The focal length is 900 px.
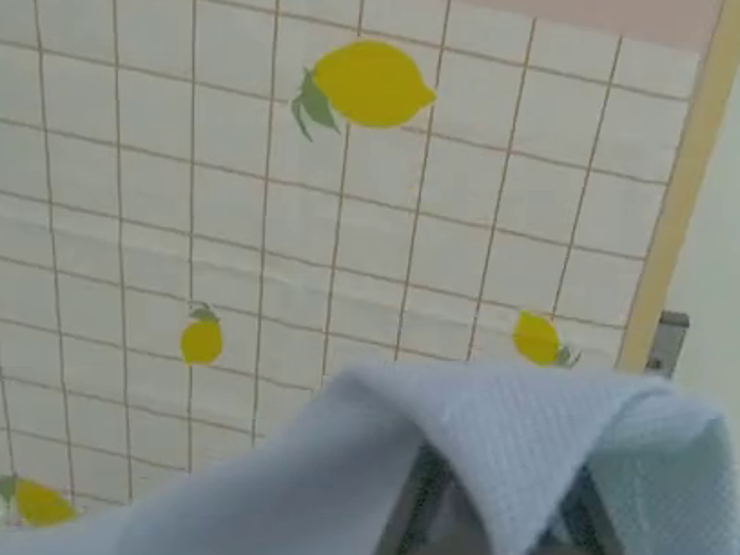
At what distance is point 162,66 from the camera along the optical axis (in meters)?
0.572

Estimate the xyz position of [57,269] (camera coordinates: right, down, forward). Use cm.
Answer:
(-21.5, -0.5, 65.2)

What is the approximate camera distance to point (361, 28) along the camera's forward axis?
535 mm

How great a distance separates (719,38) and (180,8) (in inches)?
12.31

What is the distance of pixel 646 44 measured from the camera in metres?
0.501

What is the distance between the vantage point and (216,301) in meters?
0.633

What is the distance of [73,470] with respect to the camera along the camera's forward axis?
729 millimetres

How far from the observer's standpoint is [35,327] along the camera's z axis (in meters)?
0.678

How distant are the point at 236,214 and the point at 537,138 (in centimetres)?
20.2

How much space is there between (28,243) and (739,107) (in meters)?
0.522

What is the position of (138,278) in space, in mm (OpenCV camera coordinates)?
(-157, 2, 639)

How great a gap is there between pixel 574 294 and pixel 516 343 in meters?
0.050

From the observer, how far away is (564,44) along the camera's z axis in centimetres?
51.2

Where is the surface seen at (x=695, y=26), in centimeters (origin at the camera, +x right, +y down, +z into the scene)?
(18.2, -14.0, 49.1)

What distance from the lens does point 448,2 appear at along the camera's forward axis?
1.700 ft

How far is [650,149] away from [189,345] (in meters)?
0.344

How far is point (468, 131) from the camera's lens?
21.40 inches
